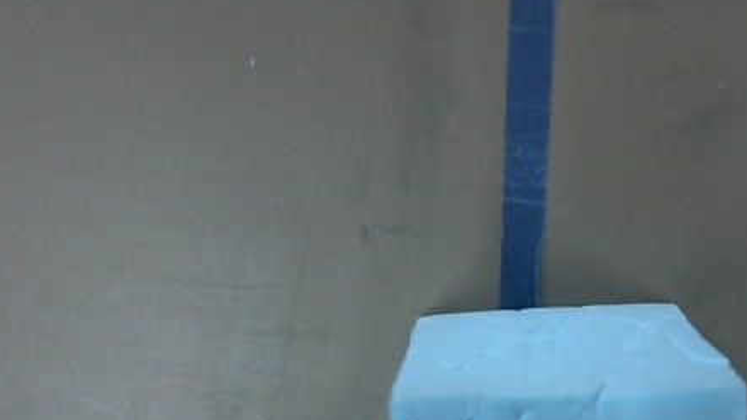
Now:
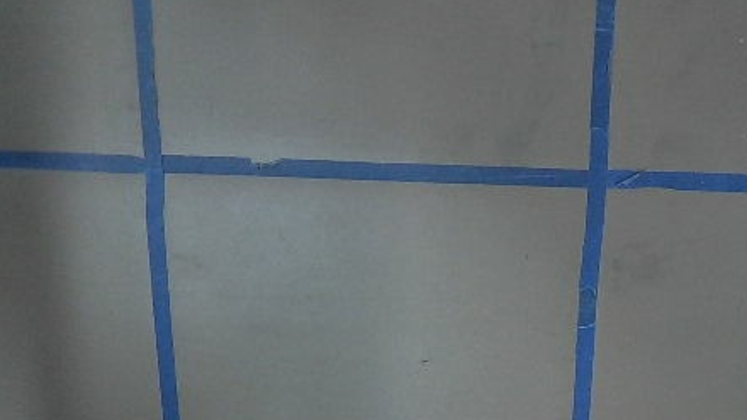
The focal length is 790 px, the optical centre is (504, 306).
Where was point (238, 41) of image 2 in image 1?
out of view
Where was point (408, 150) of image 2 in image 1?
out of view
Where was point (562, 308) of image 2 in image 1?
out of view
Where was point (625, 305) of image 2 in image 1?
out of view
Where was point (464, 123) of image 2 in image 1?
[220, 393]
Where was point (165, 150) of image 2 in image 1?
out of view
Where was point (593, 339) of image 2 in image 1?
out of view
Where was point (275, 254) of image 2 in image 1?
out of view
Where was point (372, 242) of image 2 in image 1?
out of view
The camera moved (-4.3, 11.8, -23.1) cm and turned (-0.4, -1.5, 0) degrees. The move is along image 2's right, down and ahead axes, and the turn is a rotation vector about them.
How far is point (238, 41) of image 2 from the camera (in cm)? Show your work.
Match in image 1: out of view, so can't triangulate
Depth by eye ≈ 41.9 cm
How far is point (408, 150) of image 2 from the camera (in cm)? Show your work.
Match in image 1: out of view, so can't triangulate
Depth by eye ≈ 43.1 cm
